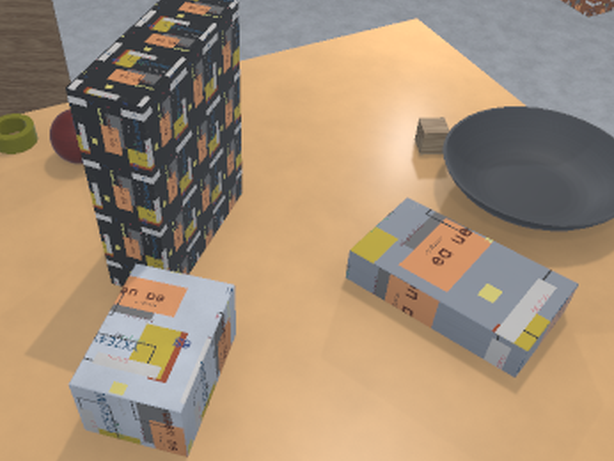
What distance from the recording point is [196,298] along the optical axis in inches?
20.65

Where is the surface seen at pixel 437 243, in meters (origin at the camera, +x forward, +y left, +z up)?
(0.621, -0.114, -0.013)

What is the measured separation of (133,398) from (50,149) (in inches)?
15.51

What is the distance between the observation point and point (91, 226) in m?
0.67

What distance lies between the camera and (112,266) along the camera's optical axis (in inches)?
23.48

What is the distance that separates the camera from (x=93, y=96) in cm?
47.4

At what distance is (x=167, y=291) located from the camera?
52.8 cm

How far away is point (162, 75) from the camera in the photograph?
1.615 feet

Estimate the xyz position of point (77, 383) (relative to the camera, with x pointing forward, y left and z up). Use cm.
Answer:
(46.2, 16.0, -10.6)

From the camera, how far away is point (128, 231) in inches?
21.89

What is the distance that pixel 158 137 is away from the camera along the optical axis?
500mm

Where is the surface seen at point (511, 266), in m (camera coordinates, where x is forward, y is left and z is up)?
(0.605, -0.174, -0.032)

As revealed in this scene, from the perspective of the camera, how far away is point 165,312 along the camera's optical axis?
1.682 feet
